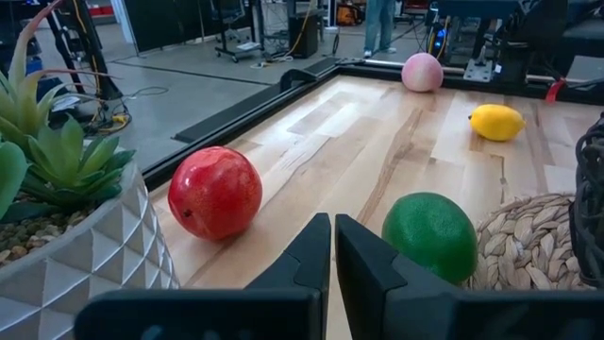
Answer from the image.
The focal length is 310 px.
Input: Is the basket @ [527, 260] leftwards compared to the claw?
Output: No.
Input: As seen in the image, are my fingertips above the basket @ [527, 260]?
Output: Yes.
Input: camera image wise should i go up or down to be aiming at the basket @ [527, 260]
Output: Down in the wrist-cam view.
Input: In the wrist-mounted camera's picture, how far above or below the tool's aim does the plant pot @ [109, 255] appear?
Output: 37 millimetres down.
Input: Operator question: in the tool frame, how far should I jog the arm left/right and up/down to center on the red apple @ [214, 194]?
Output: It's 84 millimetres left and 45 millimetres down.
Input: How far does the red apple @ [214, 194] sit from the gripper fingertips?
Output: Close to 162 millimetres.
